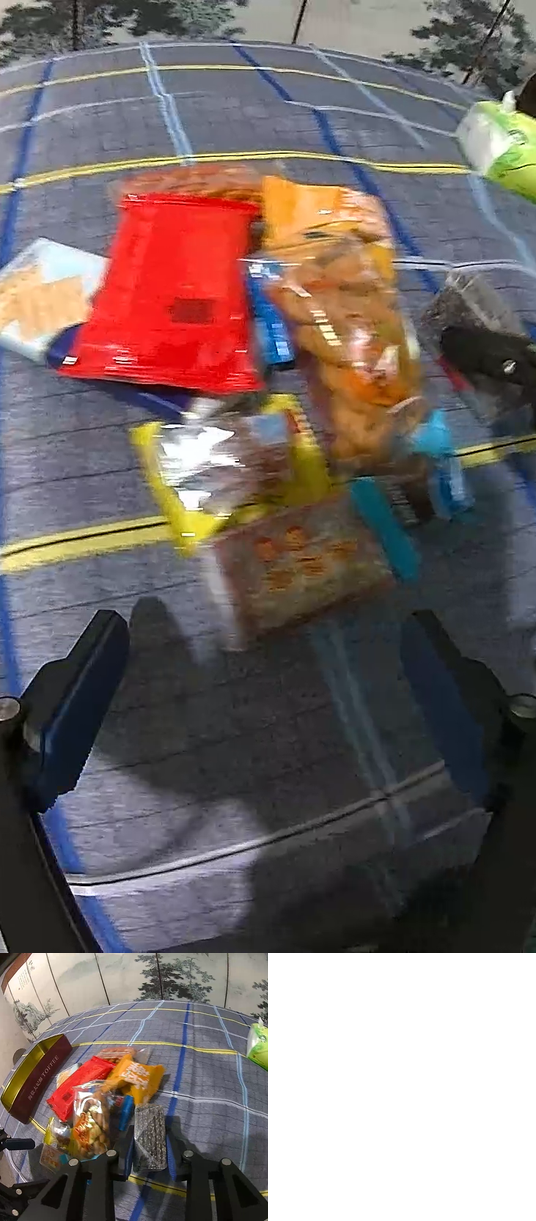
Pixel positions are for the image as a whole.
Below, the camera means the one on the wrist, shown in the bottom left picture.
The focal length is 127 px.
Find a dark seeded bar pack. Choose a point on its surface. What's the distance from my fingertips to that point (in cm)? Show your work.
Where the fingertips would meet: at (150, 1130), depth ~ 12.9 cm
Dark seeded bar pack: at (149, 1134), depth ~ 10.3 cm
Forward = object depth - fingertip depth = 10.3 - 12.9 = -2.6 cm
Right of the fingertips ~ -0.1 cm
Down from the fingertips ~ -0.4 cm
Total distance = sqrt(forward**2 + right**2 + down**2) = sqrt((-2.6)**2 + (-0.1)**2 + (-0.4)**2) = 2.6 cm
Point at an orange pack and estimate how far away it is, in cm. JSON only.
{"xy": [137, 1076], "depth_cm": 14.1}
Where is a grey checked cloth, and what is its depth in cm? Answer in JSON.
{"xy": [213, 1108], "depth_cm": 14.1}
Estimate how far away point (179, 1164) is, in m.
0.07
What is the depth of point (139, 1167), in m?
0.09
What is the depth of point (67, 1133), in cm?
12.7
